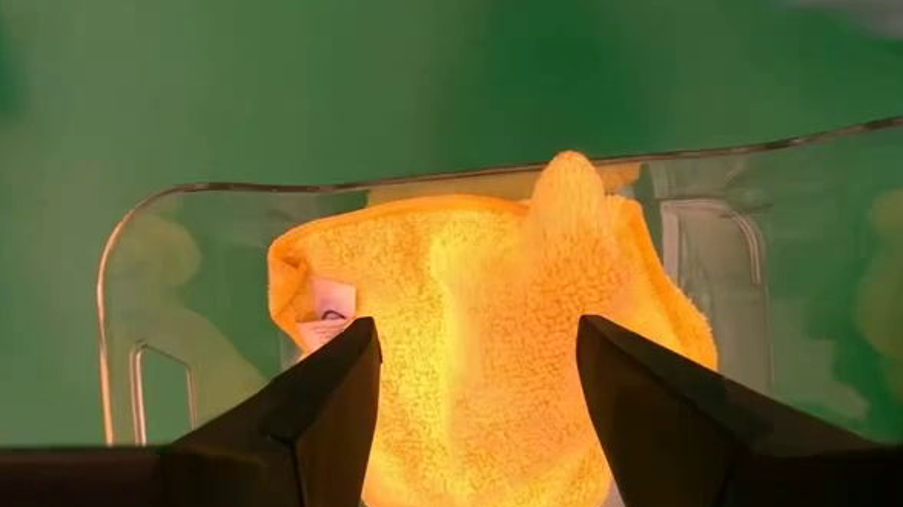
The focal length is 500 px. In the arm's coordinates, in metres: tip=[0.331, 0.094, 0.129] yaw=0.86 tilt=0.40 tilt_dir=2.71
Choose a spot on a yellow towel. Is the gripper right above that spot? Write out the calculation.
Yellow towel: at (475, 371)
Spot straight below the gripper: (482, 326)
Offset right in the picture ≈ -0.003 m
Offset up in the picture ≈ -0.015 m
Picture right, in the arm's axes = (cos(yaw), sin(yaw)) = (cos(0.86), sin(0.86)) = (0.652, 0.758)
Picture up, in the arm's axes = (-sin(yaw), cos(yaw)) = (-0.758, 0.652)
Move = offset right · picture right + offset up · picture up = -0.003 · (0.652, 0.758) + (-0.015) · (-0.758, 0.652) = (0.009, -0.012) m
Goal = tip + move = (0.331, 0.094) + (0.009, -0.012) = (0.340, 0.082) m
Length of the move = √(0.009² + (-0.012)²) = 0.015 m
Lined up (within 0.02 m)? 0.015 < 0.02, so yes
